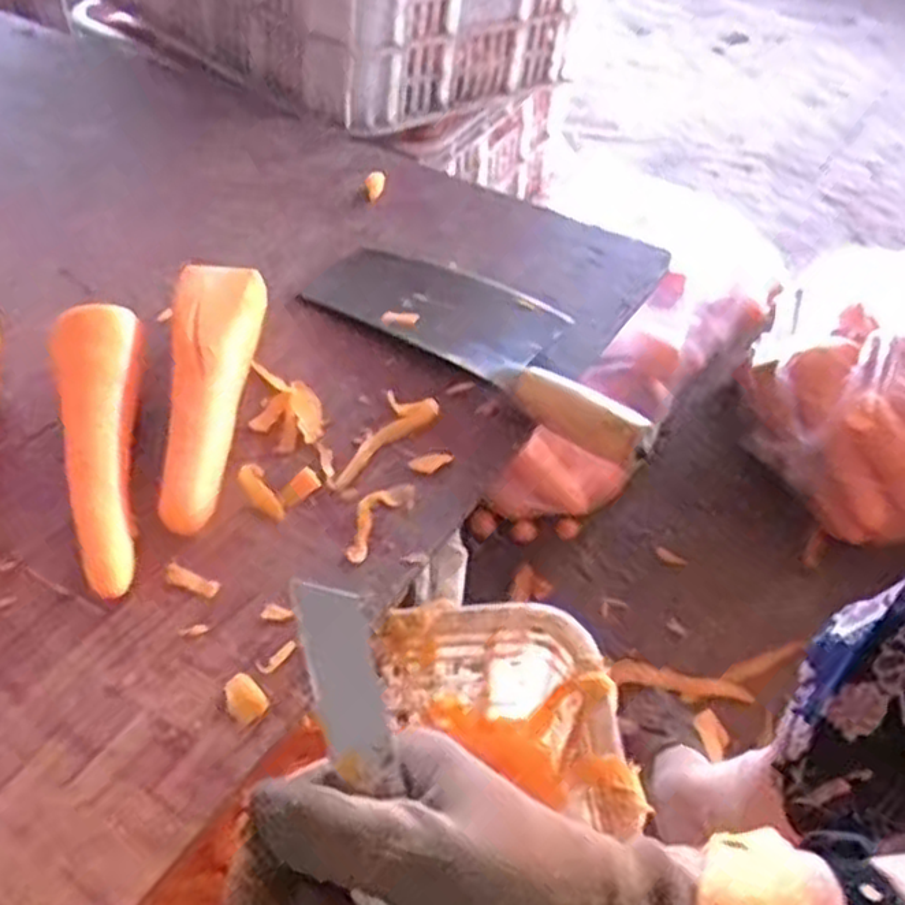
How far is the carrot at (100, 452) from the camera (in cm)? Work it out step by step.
Edge pixels: (94, 303), (94, 594)
Real span ≈ 16.1 cm
Span in pixels = 594 - 303 = 291 px
Focal length ≈ 940 px
Depth = focal length * real span / span in pixels = 940 * 16.1 / 291 = 52.0 cm
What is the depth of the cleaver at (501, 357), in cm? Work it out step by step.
Edge pixels: (337, 261), (654, 428)
Real span ≈ 23.0 cm
Span in pixels = sqrt((654 - 337)^2 + (428 - 261)^2) = 358 px
Depth = focal length * real span / span in pixels = 940 * 23.0 / 358 = 60.4 cm
